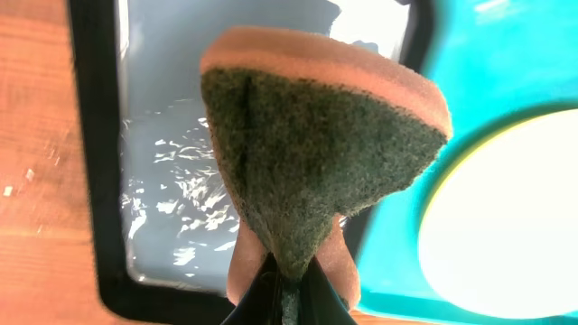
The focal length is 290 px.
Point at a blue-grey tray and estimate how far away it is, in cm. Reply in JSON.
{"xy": [163, 162], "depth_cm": 21.6}
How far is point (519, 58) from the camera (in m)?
0.19
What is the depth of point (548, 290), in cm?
26.4
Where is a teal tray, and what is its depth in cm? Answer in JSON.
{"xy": [506, 81], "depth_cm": 19.2}
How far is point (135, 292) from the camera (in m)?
0.25
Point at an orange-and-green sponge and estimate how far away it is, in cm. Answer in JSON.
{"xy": [315, 143], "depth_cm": 8.3}
